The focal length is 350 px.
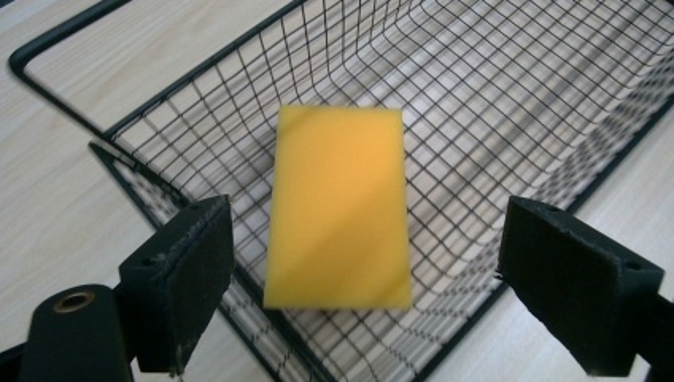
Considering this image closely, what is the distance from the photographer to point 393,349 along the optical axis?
183mm

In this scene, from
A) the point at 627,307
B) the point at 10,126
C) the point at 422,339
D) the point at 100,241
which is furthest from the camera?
the point at 10,126

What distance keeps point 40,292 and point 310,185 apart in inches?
6.55

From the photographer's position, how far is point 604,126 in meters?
0.216

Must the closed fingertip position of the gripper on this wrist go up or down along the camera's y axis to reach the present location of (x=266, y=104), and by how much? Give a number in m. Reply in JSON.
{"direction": "up", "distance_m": 0.060}

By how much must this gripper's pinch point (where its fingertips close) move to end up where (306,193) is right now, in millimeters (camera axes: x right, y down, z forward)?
(-25, -6, 55)

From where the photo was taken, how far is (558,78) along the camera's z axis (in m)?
0.236

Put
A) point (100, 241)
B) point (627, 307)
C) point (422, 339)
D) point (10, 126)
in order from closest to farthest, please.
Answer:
point (627, 307)
point (422, 339)
point (100, 241)
point (10, 126)

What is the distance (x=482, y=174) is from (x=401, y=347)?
0.114m

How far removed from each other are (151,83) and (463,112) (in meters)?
0.210

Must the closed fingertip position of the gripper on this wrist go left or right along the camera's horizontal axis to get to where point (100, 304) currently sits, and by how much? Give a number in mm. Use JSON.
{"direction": "left", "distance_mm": 50}

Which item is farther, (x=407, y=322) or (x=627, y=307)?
(x=407, y=322)

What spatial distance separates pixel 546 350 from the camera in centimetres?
18.5

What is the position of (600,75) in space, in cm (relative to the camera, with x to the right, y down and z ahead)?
(18.2, -8.0, 23.7)

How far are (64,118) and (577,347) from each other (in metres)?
0.287

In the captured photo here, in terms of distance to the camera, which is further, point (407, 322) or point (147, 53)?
point (147, 53)

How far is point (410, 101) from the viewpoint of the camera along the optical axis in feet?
0.750

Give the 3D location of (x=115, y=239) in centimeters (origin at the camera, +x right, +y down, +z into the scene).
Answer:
(-13.0, 2.8, 20.1)

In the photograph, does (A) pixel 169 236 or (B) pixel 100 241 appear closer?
(A) pixel 169 236

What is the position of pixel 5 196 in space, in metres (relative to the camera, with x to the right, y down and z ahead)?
(-0.202, 0.003, 0.209)

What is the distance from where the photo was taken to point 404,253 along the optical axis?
0.524ft

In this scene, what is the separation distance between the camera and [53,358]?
0.048 metres

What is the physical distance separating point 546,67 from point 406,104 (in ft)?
0.343

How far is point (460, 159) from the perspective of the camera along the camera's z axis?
217mm

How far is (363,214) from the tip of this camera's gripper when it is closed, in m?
0.052

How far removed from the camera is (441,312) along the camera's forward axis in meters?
0.183

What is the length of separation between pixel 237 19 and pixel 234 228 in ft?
0.503
